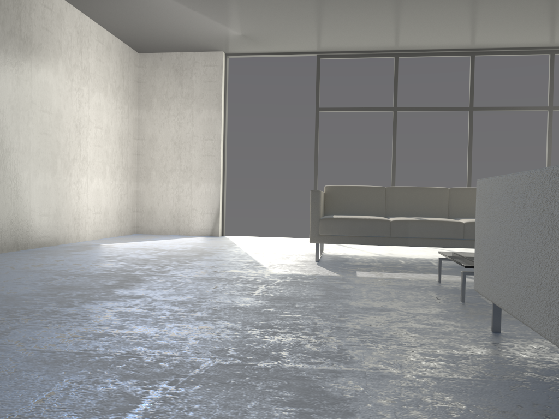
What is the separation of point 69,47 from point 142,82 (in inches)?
65.7

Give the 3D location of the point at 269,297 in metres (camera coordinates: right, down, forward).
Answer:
(-0.05, 0.45, 2.48)

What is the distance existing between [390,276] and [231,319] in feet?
5.24

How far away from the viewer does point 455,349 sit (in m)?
1.64

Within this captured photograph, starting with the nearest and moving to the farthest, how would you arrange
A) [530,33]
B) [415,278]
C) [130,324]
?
1. [130,324]
2. [415,278]
3. [530,33]

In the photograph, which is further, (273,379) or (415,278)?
(415,278)

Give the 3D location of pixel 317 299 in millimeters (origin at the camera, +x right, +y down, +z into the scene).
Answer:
(195, 454, 2449)

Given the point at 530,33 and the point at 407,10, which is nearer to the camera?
the point at 407,10

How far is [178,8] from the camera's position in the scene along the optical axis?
5087 millimetres

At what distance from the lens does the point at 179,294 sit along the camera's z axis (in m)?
2.50

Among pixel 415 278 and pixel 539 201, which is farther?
pixel 415 278

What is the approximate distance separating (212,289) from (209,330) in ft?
2.80

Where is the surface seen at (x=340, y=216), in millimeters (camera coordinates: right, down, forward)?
(507, 57, 4034)

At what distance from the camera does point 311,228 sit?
4.00 metres

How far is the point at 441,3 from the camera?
481cm

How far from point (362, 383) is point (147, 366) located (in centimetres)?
62

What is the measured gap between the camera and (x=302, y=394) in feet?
4.04

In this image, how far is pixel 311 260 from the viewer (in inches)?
161

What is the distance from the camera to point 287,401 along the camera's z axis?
118 cm

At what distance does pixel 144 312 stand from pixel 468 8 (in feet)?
14.9

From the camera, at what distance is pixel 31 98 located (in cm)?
446

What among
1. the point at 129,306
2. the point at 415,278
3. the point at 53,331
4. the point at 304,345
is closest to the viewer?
the point at 304,345

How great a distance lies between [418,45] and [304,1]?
196 cm
